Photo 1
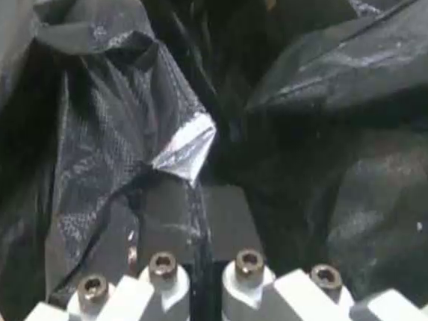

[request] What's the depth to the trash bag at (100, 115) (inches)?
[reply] 3.5 inches
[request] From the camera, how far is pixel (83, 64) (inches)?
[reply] 3.5 inches
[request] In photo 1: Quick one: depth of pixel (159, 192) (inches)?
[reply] 3.5 inches
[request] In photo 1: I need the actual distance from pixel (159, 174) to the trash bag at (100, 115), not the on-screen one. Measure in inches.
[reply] 0.7 inches
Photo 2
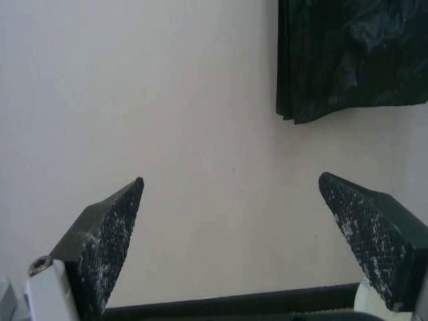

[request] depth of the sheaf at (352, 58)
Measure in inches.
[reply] 15.4 inches
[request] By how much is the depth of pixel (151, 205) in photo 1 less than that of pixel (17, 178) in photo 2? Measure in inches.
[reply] 17.8 inches
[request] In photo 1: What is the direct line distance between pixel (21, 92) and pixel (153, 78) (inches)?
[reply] 1.5 inches
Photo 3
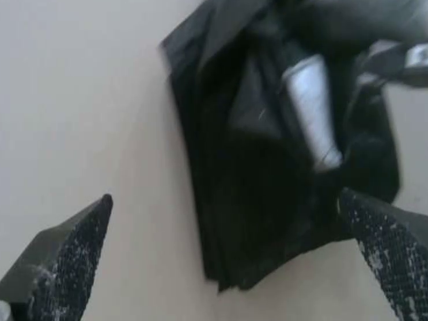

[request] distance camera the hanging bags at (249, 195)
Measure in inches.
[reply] 14.8 inches
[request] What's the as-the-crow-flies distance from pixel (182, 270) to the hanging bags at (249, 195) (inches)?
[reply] 6.5 inches
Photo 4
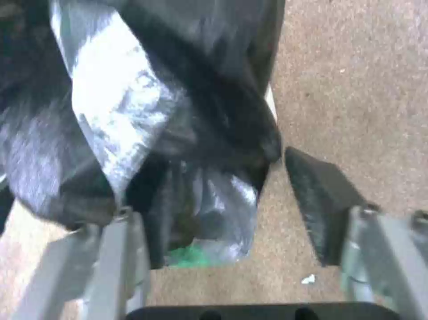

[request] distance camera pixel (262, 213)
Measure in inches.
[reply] 14.3 inches
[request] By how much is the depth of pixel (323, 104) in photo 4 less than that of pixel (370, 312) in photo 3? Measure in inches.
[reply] 8.2 inches
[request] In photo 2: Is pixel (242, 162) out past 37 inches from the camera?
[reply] No
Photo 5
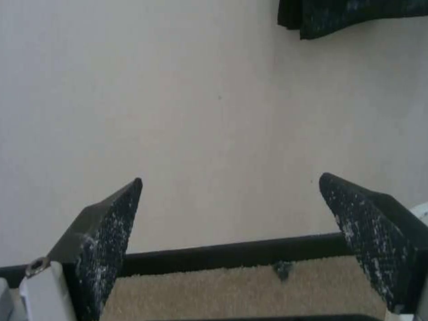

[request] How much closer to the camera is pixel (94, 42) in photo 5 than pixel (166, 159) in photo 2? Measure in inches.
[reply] 5.6 inches
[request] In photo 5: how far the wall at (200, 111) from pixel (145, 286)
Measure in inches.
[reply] 13.8 inches
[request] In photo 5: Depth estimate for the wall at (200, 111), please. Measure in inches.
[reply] 16.6 inches
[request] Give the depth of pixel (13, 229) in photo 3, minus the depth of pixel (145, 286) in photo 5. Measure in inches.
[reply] -6.0 inches
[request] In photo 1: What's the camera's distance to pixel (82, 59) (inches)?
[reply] 3.5 inches
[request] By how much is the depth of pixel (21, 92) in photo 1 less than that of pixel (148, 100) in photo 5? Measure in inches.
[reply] 12.5 inches
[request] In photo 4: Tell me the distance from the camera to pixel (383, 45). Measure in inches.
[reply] 13.3 inches
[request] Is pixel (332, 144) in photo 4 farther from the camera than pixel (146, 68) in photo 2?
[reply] No
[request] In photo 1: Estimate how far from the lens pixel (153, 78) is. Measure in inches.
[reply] 3.8 inches
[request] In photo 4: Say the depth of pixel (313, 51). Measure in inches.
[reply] 14.9 inches
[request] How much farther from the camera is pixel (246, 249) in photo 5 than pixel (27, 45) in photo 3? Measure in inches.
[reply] 7.3 inches
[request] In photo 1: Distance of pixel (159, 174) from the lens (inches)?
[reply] 3.6 inches
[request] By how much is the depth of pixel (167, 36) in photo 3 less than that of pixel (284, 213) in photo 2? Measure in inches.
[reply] 6.1 inches
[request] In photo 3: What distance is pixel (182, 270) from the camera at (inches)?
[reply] 18.0 inches
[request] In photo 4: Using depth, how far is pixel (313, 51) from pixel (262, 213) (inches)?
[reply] 9.1 inches
